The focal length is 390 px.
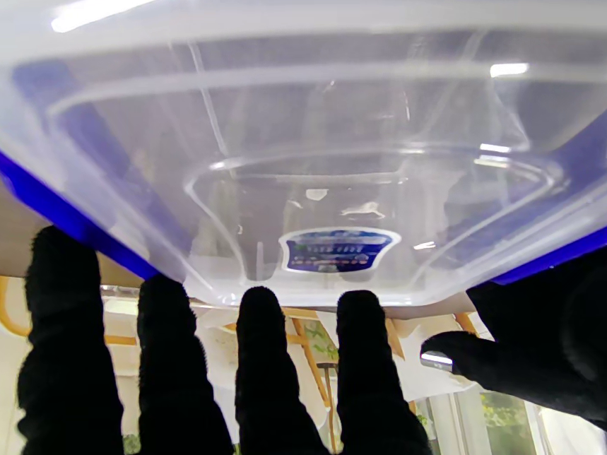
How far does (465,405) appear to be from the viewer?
1.01 metres

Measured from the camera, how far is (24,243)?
1.020ft

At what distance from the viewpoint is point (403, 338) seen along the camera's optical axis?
0.96 m

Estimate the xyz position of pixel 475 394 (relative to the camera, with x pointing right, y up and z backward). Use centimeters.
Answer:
(42.4, -41.9, -102.5)

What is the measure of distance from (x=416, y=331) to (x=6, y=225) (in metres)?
0.91

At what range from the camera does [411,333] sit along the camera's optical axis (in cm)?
97.9

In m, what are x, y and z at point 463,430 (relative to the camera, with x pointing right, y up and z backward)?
(0.381, -0.493, -0.986)

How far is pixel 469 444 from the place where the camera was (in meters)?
0.98

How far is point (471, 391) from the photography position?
1.02 metres

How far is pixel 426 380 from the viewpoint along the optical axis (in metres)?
0.94

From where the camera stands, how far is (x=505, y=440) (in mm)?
989

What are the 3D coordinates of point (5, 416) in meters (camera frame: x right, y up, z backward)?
(-0.334, -0.213, -0.391)

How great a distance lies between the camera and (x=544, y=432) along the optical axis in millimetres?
974
